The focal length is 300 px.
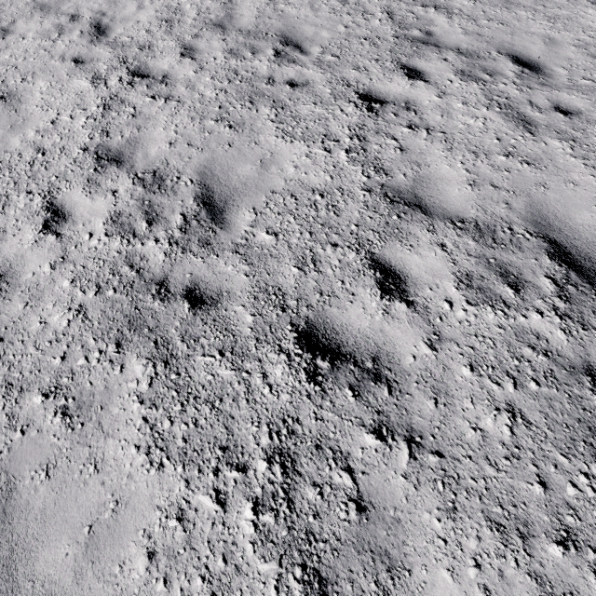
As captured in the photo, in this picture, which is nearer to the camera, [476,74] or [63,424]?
[63,424]

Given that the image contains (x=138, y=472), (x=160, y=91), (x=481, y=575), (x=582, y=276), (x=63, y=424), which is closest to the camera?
(x=481, y=575)

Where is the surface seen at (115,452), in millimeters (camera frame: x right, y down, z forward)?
(-1456, 1232, 2383)

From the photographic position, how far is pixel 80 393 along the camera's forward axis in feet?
8.63

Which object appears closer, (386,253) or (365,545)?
(365,545)

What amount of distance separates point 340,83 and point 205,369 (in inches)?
197

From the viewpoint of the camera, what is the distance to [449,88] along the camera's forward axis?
4750mm

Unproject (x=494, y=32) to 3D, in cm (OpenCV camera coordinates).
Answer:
(374, -505, 566)

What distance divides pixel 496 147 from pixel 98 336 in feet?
17.6

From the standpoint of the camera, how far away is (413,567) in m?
1.97

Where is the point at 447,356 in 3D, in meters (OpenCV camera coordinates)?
(1.36, 0.53, 2.70)

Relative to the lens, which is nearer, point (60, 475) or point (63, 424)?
point (60, 475)

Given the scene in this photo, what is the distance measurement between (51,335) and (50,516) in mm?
1561

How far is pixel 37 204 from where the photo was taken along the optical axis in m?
3.87

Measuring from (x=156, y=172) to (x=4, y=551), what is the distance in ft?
13.1

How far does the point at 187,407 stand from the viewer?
8.33 feet

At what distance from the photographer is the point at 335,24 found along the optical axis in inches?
235

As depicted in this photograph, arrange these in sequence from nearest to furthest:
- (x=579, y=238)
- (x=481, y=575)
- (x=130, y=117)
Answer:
(x=481, y=575) → (x=579, y=238) → (x=130, y=117)

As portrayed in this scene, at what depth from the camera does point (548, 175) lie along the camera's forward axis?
3758 millimetres

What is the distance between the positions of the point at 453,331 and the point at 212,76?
5588mm

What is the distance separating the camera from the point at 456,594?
190cm

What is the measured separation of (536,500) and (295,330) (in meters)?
2.20

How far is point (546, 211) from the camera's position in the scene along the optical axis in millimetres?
3480
